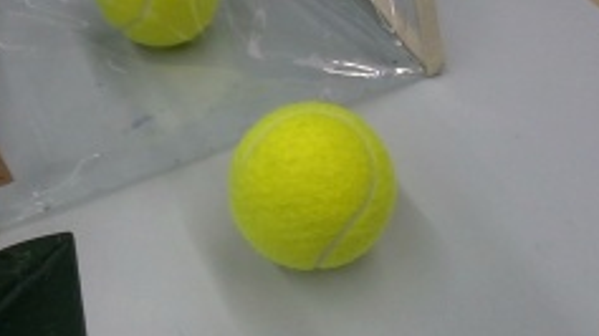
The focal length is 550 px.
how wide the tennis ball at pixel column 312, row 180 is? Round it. 6 cm
